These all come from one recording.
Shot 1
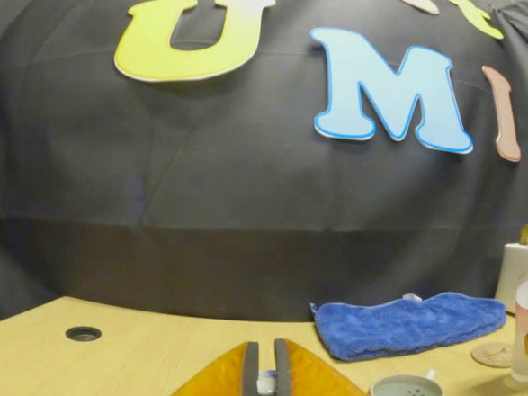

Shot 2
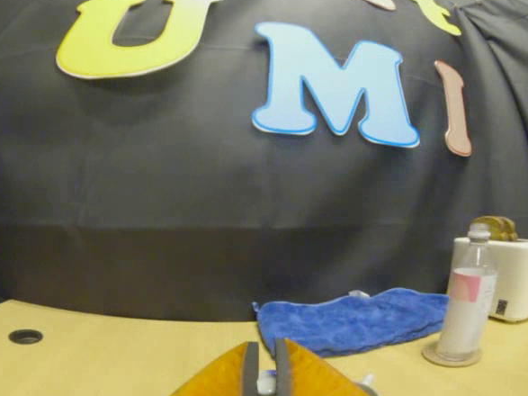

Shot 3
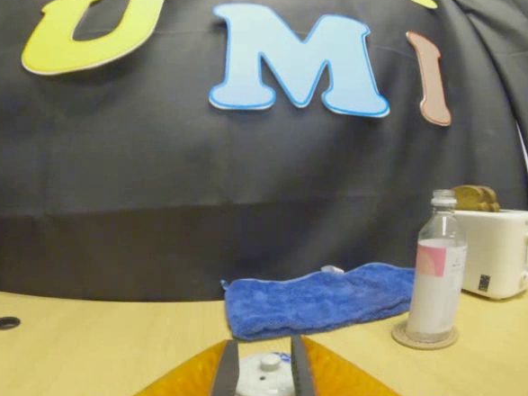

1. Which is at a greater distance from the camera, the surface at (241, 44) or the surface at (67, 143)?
The surface at (241, 44).
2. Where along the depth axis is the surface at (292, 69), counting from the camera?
517 mm.
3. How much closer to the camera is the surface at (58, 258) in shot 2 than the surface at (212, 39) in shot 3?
84 mm.
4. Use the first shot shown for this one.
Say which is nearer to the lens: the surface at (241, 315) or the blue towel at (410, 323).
The blue towel at (410, 323).
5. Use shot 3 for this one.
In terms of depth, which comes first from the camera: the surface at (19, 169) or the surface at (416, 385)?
The surface at (416, 385).
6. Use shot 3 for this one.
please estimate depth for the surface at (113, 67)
432 mm.
